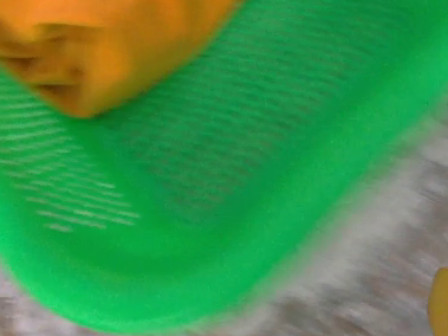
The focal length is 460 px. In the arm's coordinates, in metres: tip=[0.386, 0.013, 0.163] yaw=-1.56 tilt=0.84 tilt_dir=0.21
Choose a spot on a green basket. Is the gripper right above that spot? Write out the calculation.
Green basket: pixel (144, 217)
Going straight down, the gripper lands at: (244, 296)
Error right in the picture ≈ -0.060 m
Error up in the picture ≈ 0.039 m
Picture right, in the arm's axes = (cos(yaw), sin(yaw)) = (cos(-1.56), sin(-1.56)) = (0.011, -1.000)
Picture up, in the arm's axes = (-sin(yaw), cos(yaw)) = (1.000, 0.011)
Move = error right × picture right + error up × picture up = -0.060 × (0.011, -1.000) + 0.039 × (1.000, 0.011) = (0.038, 0.060) m
Goal = tip + move = (0.386, 0.013) + (0.038, 0.060) = (0.424, 0.073) m
Distance to move = √(0.038² + 0.060²) = 0.071 m
Lined up (within 0.02 m)? 0.071 ≥ 0.02, so no
